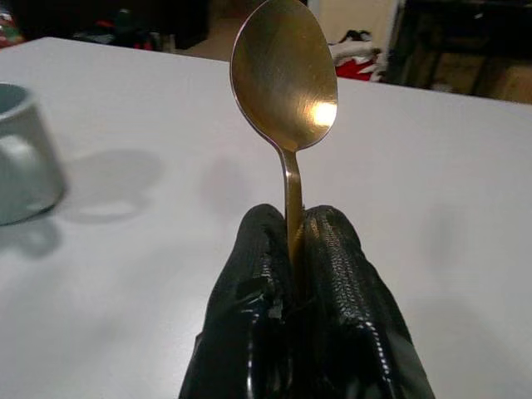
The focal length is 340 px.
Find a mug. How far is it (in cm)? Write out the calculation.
Position in the image: (32, 182)
Opposite edges: (32, 95), (32, 215)
Size in pixels = 215 - 95 = 120 px
True size ≈ 8.8 cm
Depth = focal length * true size / size in pixels = 340 * 8.8 / 120 = 24.9 cm
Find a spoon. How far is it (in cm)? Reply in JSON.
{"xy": [283, 75], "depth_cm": 12.2}
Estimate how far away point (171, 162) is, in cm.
32.1
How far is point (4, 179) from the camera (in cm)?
22.4
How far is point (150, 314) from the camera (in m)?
0.202
